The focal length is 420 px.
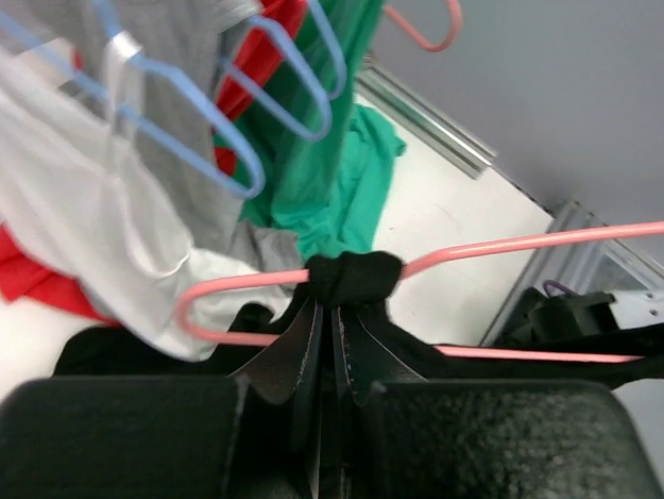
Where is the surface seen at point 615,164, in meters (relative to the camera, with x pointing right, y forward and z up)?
(0.417, 0.608, 0.125)

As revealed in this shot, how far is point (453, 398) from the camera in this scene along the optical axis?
0.033m

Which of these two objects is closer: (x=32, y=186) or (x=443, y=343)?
(x=32, y=186)

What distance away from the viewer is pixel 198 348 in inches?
16.61

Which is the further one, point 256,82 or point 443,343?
point 443,343

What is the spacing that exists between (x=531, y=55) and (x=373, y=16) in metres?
0.405

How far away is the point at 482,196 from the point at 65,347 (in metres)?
0.581

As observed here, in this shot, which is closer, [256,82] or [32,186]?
[256,82]

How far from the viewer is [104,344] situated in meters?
0.416

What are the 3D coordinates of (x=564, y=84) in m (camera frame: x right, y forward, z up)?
(0.325, 0.579, 0.229)

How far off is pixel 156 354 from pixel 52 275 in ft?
0.459

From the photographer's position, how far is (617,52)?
1.702 feet

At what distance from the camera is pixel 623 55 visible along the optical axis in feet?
1.700

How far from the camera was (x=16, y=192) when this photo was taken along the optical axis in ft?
1.210

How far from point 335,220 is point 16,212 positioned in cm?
33.3

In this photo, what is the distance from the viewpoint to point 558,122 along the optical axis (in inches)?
24.27

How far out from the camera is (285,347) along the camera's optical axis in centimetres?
9.6
